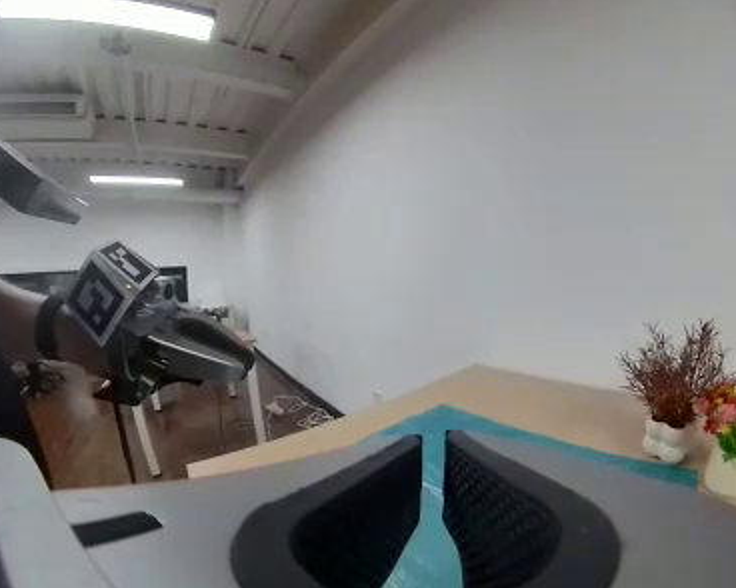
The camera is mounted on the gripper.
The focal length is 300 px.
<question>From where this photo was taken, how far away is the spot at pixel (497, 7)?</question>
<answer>90 cm</answer>
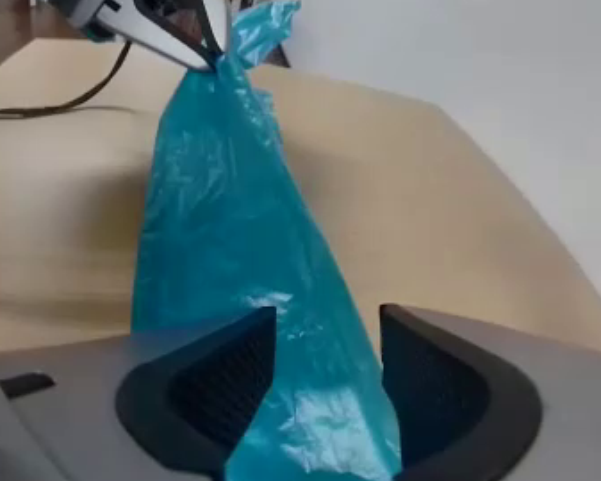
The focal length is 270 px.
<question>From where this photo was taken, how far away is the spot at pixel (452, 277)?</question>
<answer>29 cm</answer>
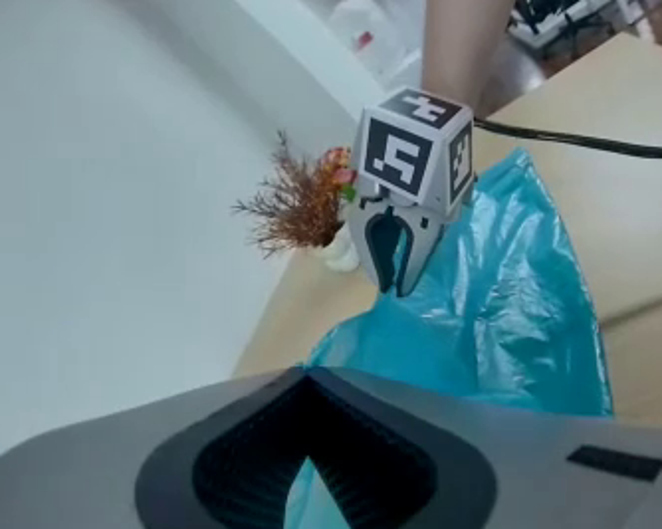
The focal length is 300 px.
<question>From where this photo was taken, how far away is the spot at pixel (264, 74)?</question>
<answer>97 cm</answer>
